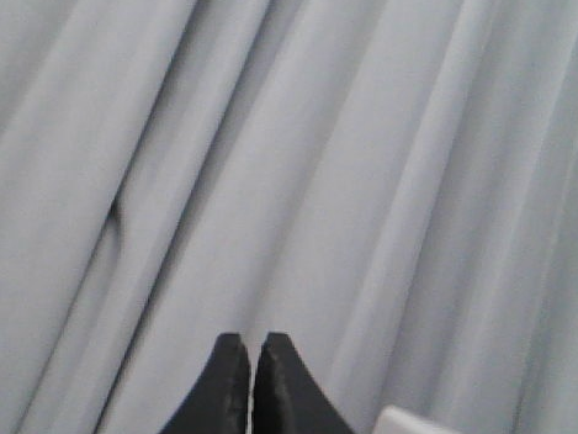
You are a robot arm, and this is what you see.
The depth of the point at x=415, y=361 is 667 millimeters.
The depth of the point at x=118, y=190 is 671 millimeters.
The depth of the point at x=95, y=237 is 639 millimeters.
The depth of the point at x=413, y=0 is 731 millimeters.
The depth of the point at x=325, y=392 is 615 millimeters.
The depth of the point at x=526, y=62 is 752 millimeters.
